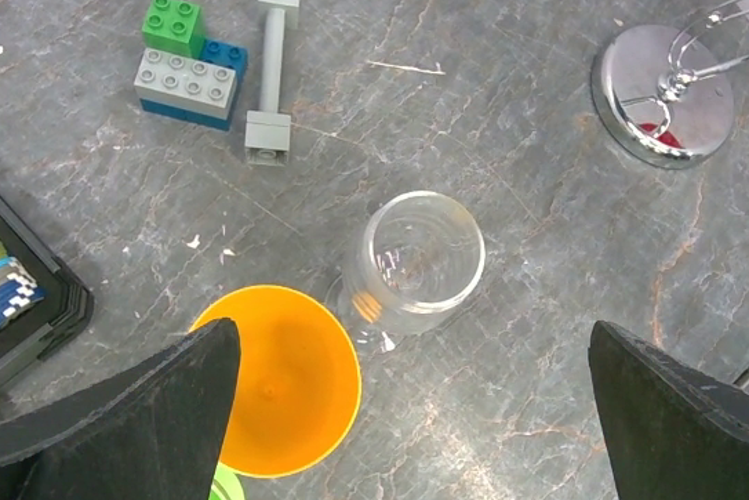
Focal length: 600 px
distance left right from fingers to the small green brick at (x=173, y=25), in inches? 6.7 inches to the left
Would a 5.1 inches advance of the TCP along its approach vector fall short of the small green brick at (x=173, y=25)? Yes or no? yes
